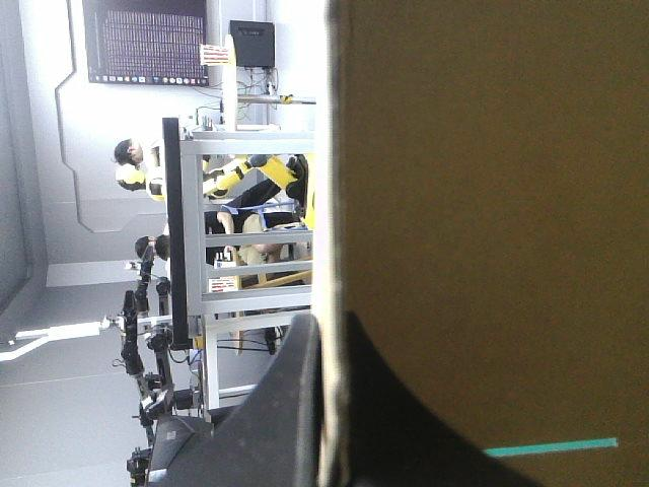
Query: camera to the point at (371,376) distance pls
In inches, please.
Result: 3.4 in
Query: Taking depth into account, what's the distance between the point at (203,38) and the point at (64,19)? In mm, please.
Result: 1115 mm
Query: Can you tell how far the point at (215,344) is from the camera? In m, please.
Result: 1.795 m
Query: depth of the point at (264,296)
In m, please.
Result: 1.790 m
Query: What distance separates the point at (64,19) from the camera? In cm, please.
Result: 418.6 cm
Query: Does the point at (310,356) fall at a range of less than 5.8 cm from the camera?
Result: No
